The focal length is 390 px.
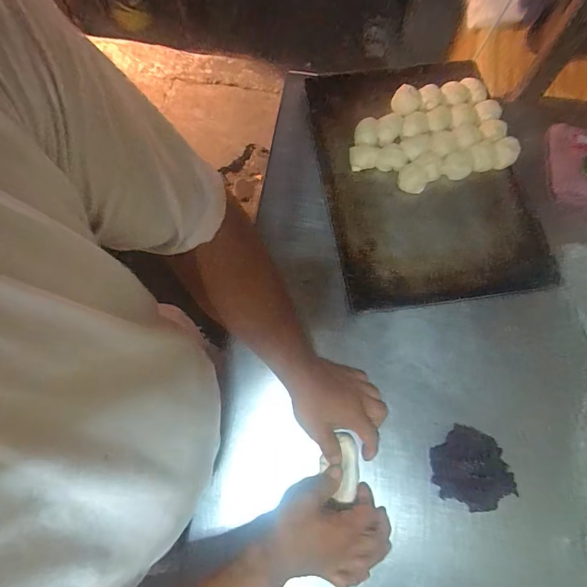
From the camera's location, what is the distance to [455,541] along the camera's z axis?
0.497 m

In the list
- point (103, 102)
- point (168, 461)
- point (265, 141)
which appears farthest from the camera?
point (265, 141)

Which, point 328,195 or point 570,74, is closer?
point 328,195

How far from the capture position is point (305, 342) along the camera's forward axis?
551mm

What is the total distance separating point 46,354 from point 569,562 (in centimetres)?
61.6

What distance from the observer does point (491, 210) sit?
64.3 cm

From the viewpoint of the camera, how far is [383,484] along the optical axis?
1.687ft

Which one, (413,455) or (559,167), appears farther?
(559,167)

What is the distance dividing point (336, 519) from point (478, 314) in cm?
35.2

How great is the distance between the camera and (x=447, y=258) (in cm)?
61.6

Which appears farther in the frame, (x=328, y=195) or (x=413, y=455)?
(x=328, y=195)

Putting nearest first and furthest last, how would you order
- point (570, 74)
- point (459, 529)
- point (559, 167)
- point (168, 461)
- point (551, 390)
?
point (168, 461) < point (459, 529) < point (551, 390) < point (559, 167) < point (570, 74)

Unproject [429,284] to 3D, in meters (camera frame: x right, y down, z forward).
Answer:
(0.209, -0.014, 0.601)

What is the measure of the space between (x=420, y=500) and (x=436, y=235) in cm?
38.9

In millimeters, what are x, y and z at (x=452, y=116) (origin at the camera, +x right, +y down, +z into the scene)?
(274, -304, 675)

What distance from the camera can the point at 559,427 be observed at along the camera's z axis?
1.774 feet

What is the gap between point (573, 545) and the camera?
484mm

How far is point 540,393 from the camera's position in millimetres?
562

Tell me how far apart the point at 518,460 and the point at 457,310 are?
22.0 centimetres

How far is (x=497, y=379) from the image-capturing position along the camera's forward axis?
574 mm

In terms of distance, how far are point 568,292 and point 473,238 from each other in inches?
6.08

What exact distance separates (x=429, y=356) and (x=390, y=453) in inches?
5.92

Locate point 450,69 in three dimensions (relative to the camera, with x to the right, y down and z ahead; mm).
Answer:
(283, -404, 707)
